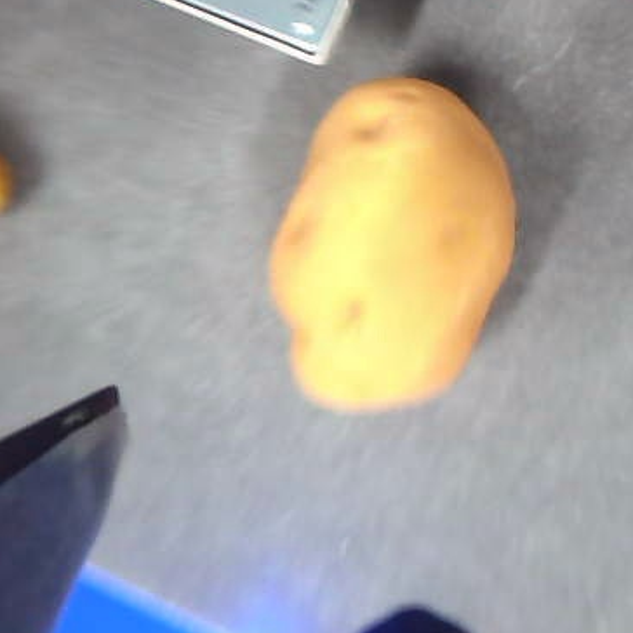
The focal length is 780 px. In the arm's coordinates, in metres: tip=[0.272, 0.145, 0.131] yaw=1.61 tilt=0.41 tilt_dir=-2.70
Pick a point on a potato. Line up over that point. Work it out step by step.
Potato: at (393, 246)
Spot straight below the gripper: (446, 355)
Offset right in the picture ≈ -0.013 m
Offset up in the picture ≈ 0.029 m
Picture right, in the arm's axes = (cos(yaw), sin(yaw)) = (cos(1.61), sin(1.61)) = (-0.039, 0.999)
Picture up, in the arm's axes = (-sin(yaw), cos(yaw)) = (-0.999, -0.039)
Move = offset right · picture right + offset up · picture up = -0.013 · (-0.039, 0.999) + 0.029 · (-0.999, -0.039) = (-0.028, -0.014) m
Target = tip + move = (0.272, 0.145) + (-0.028, -0.014) = (0.244, 0.131) m
Length of the move = √((-0.028)² + (-0.014)²) = 0.031 m
Lined up before the move (within 0.02 m)? 0.031 ≥ 0.02, so no
